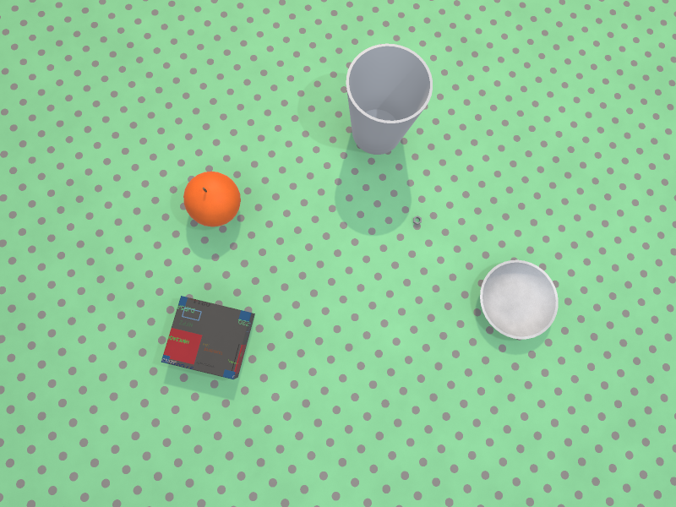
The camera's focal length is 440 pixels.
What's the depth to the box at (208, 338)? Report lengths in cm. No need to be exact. about 50 cm
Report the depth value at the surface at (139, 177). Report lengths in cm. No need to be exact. about 56 cm
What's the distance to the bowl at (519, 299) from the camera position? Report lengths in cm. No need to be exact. about 54 cm
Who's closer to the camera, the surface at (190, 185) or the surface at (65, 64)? the surface at (190, 185)
